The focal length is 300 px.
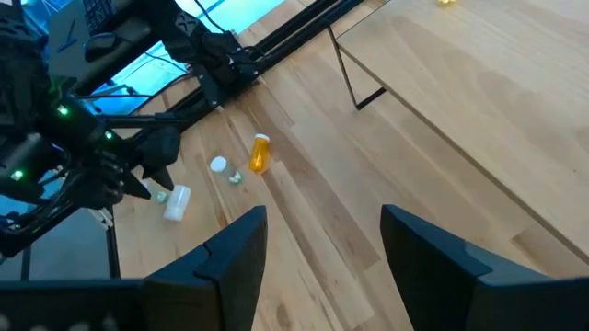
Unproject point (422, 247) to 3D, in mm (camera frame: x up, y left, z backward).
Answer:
(-21, -31, -76)

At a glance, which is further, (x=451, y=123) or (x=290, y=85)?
(x=290, y=85)

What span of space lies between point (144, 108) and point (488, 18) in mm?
731

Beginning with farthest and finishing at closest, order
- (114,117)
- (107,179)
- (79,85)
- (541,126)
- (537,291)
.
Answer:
(79,85) > (114,117) > (107,179) > (541,126) > (537,291)

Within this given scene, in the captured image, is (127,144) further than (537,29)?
Yes

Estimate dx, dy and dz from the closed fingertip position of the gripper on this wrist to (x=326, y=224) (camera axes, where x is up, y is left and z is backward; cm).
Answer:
(-6.6, -2.7, -32.4)

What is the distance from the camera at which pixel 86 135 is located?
0.355 m

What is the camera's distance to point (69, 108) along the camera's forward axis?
1.111 feet

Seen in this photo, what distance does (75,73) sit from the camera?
2.739ft

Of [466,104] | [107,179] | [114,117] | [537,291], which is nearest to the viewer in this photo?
[537,291]

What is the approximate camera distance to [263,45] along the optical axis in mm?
655

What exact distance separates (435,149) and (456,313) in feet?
1.308

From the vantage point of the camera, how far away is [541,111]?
25.3 cm

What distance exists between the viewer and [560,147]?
0.773ft

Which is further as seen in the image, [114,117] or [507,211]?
[114,117]

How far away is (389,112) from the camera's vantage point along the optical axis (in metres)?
0.480

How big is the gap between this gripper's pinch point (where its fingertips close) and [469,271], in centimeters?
5.5

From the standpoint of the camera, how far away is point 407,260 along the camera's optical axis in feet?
0.280

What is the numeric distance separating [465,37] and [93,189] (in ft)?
1.489

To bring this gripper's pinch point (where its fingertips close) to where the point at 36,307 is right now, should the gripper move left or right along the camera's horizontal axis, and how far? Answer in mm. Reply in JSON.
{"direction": "left", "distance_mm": 42}

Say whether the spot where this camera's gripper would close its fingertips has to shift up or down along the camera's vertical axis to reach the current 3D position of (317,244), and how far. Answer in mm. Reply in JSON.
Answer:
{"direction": "down", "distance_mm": 92}

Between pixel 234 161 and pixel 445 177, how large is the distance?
35.4 cm

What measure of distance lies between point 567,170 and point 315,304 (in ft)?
0.996

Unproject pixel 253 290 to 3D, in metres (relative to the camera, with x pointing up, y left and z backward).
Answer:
(-0.036, 0.013, -0.086)

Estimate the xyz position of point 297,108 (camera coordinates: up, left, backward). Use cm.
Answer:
(10.9, 0.4, -55.8)

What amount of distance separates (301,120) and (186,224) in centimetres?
27.6

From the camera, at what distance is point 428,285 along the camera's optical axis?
0.075 meters
